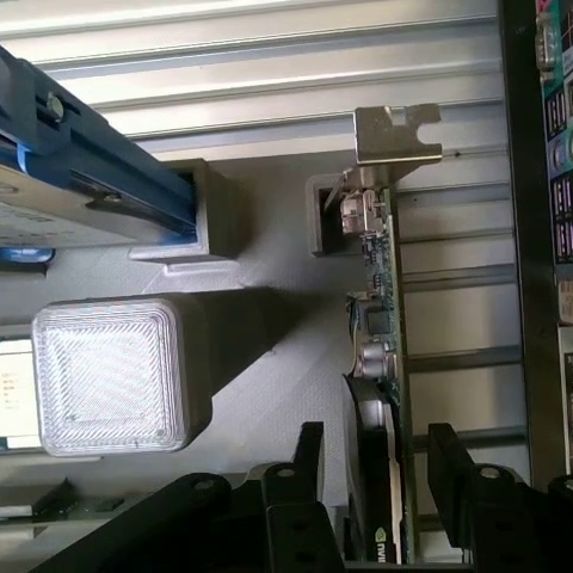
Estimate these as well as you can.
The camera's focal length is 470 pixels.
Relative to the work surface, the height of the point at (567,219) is 1.2 inches.
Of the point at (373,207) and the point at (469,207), the point at (469,207) is lower.
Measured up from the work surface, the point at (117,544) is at 5.8 inches.
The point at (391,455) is 3.0 inches above the work surface.
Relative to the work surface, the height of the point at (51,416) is 5.6 inches.
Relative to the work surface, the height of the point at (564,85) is 1.6 inches.
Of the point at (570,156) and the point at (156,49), the point at (156,49) is lower.
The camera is 8.8 inches above the work surface.
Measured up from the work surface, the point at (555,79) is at 1.3 inches.
